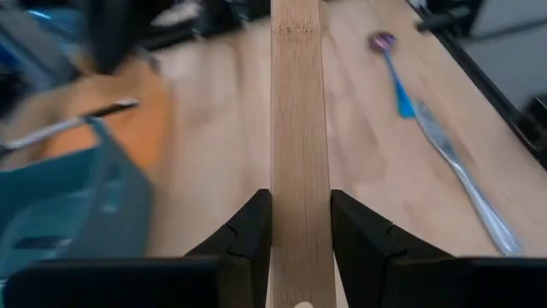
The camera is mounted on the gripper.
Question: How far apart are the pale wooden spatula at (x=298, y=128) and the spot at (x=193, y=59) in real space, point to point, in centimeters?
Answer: Approximately 53.4 cm.

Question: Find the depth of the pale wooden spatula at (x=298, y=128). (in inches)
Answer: The pale wooden spatula at (x=298, y=128) sits about 4.2 in away.

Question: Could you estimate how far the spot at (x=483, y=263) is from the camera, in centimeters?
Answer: Around 3.5 cm.

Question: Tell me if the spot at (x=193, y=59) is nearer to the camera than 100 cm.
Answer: yes

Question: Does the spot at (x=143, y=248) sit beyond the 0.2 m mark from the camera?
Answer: yes

